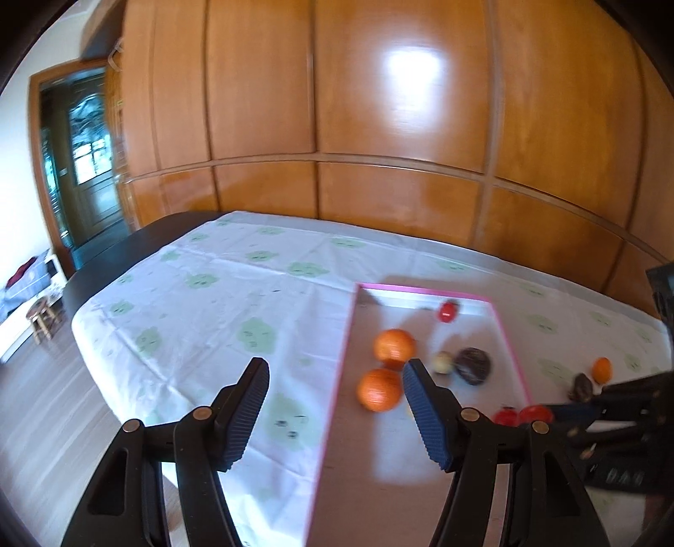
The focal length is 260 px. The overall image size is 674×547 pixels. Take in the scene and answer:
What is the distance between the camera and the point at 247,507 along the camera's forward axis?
142 mm

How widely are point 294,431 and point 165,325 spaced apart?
0.809ft

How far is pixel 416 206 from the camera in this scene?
0.513m

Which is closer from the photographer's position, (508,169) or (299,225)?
(508,169)

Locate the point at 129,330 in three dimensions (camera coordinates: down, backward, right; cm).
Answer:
(5.7, -30.0, -31.3)

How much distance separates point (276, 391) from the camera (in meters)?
0.236

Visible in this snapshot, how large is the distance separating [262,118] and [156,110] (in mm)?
576

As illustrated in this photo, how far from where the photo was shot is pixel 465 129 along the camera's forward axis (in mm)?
376

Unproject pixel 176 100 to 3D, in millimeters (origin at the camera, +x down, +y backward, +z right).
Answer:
(-665, -576, -547)

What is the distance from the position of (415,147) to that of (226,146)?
1.733ft

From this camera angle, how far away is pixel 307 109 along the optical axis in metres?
0.479

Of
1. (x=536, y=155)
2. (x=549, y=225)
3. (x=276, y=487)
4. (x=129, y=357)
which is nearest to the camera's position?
(x=276, y=487)

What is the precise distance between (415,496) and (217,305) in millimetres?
338

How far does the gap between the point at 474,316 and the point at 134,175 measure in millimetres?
1454

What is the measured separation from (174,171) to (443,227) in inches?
36.69

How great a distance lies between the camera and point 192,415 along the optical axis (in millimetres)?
69

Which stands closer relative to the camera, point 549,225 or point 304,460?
point 304,460

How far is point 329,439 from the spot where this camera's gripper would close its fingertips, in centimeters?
10.7

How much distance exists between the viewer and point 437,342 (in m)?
0.282

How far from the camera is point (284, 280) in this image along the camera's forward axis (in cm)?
39.4

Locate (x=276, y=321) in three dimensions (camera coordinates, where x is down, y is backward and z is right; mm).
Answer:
(36, -320, -74)

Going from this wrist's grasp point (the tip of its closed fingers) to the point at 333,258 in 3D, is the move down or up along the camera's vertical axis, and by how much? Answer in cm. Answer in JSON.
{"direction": "up", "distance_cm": 9.5}

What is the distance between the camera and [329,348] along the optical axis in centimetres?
28.3

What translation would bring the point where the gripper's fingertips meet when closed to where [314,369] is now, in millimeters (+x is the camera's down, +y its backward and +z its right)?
(44, -128, -21)

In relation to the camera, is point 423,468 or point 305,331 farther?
point 305,331

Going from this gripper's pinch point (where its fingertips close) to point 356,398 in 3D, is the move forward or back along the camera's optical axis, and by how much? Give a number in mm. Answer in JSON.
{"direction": "forward", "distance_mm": 95}

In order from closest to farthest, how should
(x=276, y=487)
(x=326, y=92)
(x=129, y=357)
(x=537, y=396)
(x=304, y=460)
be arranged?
(x=276, y=487), (x=304, y=460), (x=537, y=396), (x=129, y=357), (x=326, y=92)
